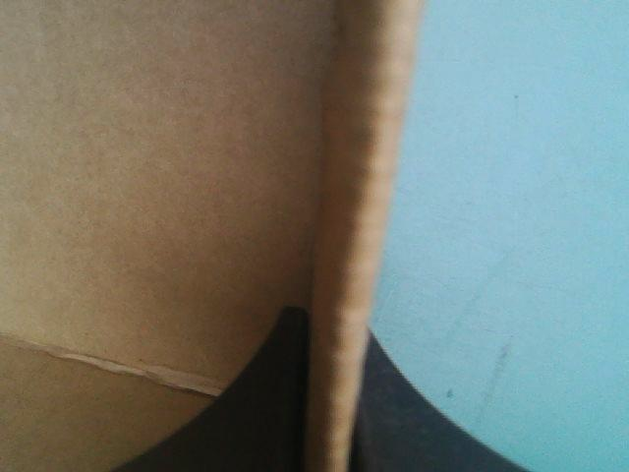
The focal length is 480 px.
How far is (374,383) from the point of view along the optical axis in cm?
8.4

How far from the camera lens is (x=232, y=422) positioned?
7.1cm

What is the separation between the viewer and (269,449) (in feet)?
0.207

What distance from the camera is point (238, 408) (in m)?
0.075

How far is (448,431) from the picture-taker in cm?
6.9

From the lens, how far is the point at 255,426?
0.070 meters

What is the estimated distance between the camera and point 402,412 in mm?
75

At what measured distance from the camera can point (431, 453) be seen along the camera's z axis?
0.063 m

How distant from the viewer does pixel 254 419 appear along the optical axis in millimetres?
72
